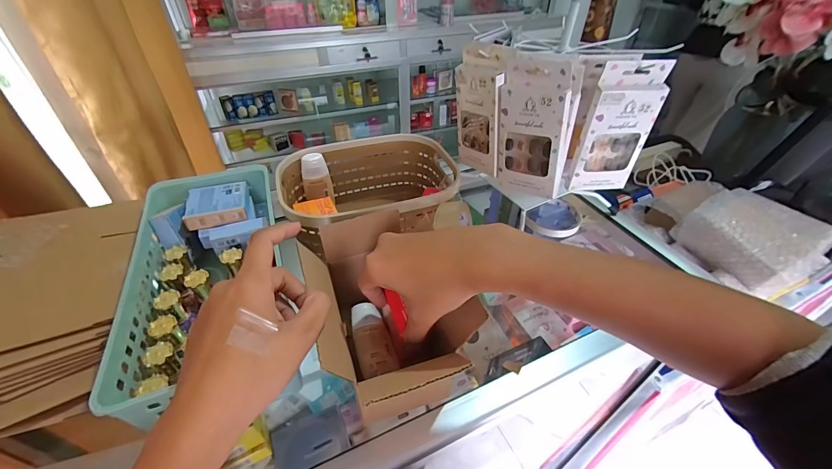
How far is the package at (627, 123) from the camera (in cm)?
38.0
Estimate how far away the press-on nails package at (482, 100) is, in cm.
41.8
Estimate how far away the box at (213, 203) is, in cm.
43.1
